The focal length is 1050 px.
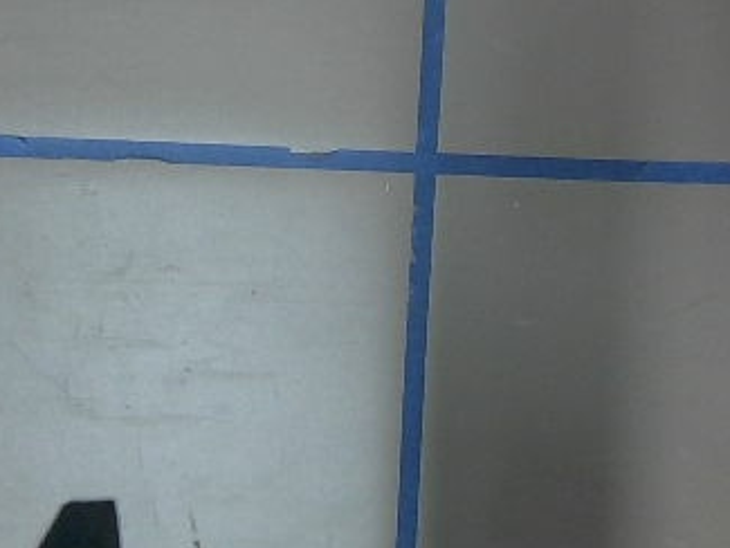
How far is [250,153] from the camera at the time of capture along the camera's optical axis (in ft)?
1.599

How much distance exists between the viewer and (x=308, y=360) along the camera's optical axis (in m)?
0.502

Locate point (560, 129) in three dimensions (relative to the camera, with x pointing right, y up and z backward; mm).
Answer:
(90, 67, -483)

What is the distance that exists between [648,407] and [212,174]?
0.769 feet

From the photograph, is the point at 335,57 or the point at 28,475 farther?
the point at 28,475

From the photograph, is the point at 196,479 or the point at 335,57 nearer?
the point at 335,57

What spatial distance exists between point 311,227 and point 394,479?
0.129m

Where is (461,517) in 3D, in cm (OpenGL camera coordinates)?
(4.7, -11.9, -51.2)

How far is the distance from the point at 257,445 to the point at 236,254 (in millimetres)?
93

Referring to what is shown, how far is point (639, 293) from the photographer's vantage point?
0.495 m

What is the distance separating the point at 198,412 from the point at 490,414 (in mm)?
140

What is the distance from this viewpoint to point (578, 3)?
475 mm

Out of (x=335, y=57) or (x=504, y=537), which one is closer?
(x=335, y=57)

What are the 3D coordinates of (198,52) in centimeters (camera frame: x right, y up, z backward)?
(-7.6, 10.2, -48.1)

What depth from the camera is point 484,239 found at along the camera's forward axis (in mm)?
492

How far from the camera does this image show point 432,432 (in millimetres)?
506

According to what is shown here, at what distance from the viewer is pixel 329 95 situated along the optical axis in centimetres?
48.3

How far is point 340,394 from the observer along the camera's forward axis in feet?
1.654

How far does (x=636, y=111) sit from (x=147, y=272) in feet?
0.787

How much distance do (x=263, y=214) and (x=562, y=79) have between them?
5.94 inches

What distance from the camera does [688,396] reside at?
0.502 m
